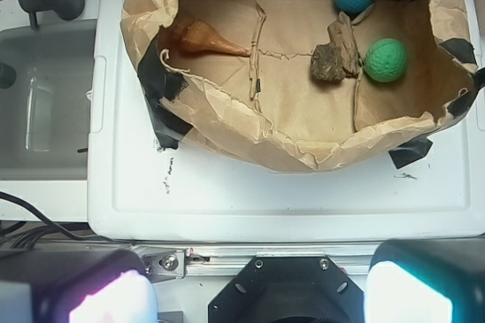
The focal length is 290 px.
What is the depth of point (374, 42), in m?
0.272
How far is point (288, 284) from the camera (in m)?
0.263
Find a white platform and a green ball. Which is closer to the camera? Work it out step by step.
White platform: pixel (246, 195), depth ≈ 29.0 cm
Green ball: pixel (386, 61), depth ≈ 25.8 cm
Comparison: 25.8 < 29.0
Closer: green ball
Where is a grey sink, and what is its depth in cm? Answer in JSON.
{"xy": [34, 107], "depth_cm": 34.0}
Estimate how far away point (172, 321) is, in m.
0.298
